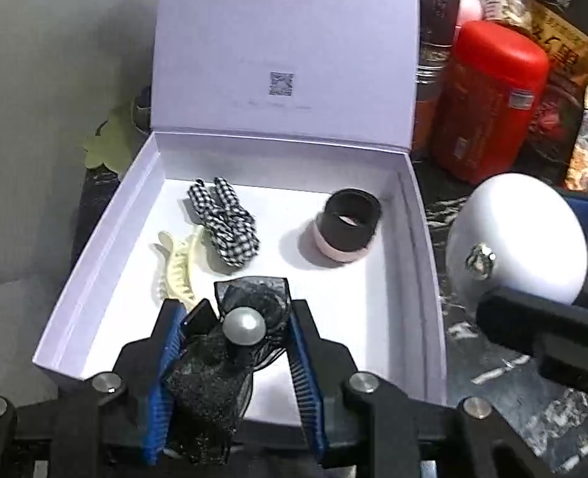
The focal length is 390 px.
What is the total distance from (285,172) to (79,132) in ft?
1.016

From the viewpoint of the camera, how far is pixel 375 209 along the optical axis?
0.274 meters

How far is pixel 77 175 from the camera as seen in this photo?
0.490 m

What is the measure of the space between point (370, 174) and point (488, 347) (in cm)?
17.6

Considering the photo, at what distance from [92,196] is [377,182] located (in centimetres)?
27.0

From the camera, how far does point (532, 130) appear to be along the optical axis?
1.157 feet

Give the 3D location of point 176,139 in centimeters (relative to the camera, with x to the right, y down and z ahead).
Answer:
(-10.1, -8.6, 31.3)

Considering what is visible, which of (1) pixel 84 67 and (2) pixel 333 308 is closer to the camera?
(2) pixel 333 308

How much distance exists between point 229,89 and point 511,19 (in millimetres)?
307

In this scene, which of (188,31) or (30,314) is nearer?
(188,31)

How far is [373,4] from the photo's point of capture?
10.51 inches

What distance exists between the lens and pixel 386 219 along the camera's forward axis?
0.329 metres

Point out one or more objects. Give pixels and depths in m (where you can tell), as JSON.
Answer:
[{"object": "black-lidded pink jar", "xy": [347, 231], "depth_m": 0.267}, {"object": "checked scrunchie", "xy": [225, 223], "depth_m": 0.293}, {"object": "open lavender box", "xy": [427, 281], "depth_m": 0.237}, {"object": "pearl bead", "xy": [244, 326], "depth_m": 0.098}, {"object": "small metal clasp", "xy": [478, 257], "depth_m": 0.098}, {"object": "black mesh hair bow", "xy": [220, 368]}]

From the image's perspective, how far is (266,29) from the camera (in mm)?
277

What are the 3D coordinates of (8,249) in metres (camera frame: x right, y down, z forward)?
(-0.509, 0.030, 0.553)

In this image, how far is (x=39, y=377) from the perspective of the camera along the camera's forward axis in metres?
0.475

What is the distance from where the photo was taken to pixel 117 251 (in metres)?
0.263
